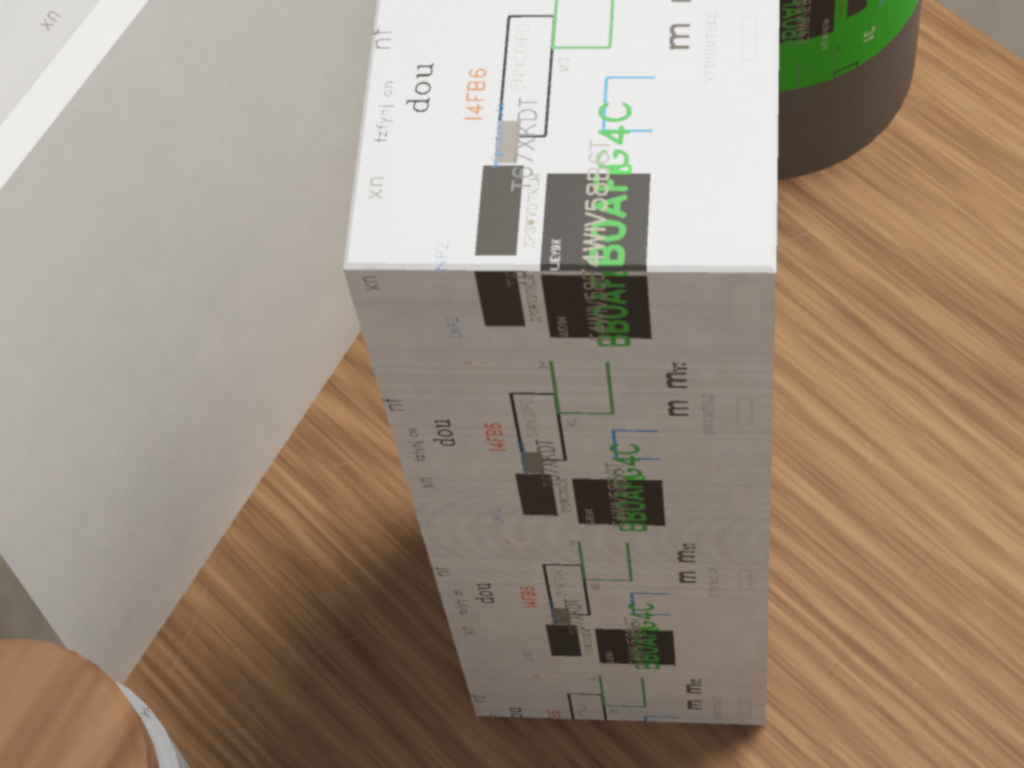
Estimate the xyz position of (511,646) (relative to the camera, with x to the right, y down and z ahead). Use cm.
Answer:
(0.0, 5.9, 48.4)

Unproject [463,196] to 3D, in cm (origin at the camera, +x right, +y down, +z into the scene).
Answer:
(-0.8, -3.1, 35.4)

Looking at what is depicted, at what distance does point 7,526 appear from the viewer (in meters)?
0.456

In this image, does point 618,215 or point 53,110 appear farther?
point 53,110

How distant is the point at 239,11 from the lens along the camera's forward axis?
45.6cm

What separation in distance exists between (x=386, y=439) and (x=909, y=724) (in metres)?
0.152

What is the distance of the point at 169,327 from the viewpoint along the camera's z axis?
48.5 centimetres

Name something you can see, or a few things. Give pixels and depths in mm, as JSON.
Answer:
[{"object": "box", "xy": [580, 339], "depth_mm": 365}]

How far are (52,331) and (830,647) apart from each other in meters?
0.204

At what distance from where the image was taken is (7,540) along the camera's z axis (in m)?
0.458

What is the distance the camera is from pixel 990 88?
60.2 cm

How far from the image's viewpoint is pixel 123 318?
46.5cm

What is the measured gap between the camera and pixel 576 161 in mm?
356

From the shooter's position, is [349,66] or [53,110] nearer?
[53,110]

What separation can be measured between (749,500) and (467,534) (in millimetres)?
59

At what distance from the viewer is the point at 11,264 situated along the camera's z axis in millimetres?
417

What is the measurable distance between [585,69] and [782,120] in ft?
0.702

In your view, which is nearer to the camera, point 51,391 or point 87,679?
point 87,679
